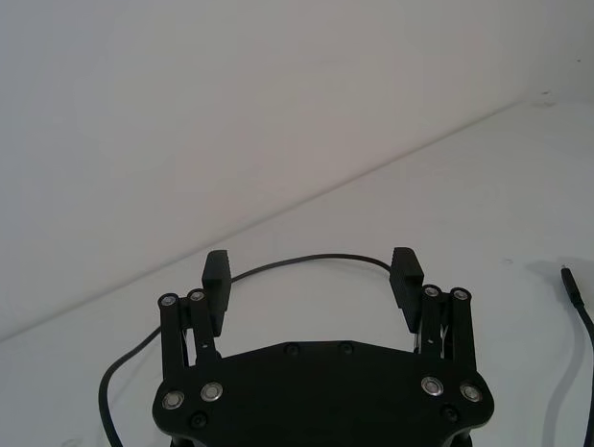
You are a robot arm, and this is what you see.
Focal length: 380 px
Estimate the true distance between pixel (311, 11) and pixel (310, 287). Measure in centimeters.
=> roughly 32.3 cm
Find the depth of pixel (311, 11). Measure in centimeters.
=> roughly 44.6 cm
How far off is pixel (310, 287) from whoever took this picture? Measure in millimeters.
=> roughly 385 mm
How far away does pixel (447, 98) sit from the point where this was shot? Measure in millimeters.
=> roughly 631 mm
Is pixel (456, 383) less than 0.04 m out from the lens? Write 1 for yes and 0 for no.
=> 0
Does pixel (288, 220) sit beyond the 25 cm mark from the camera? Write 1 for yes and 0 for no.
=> 1
